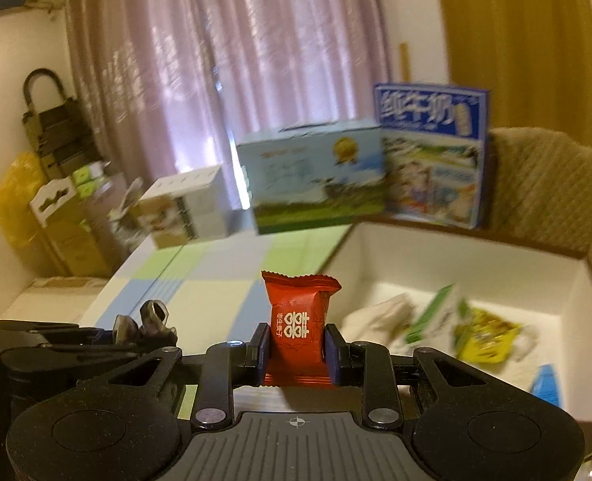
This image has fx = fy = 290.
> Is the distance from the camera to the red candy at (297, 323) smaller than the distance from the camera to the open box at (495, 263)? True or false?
True
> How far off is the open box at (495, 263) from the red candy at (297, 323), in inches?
13.1
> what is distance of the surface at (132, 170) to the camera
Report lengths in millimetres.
1662
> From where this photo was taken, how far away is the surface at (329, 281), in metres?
0.142
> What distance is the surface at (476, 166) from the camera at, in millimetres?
463
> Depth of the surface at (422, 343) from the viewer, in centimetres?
27.4
